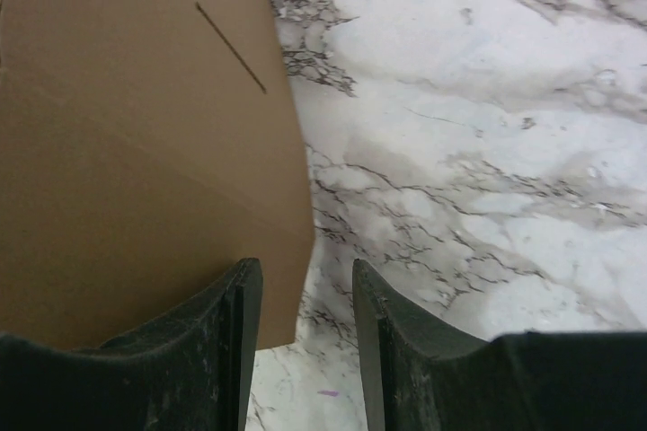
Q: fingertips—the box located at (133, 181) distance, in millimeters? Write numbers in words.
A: Sixty-seven millimetres
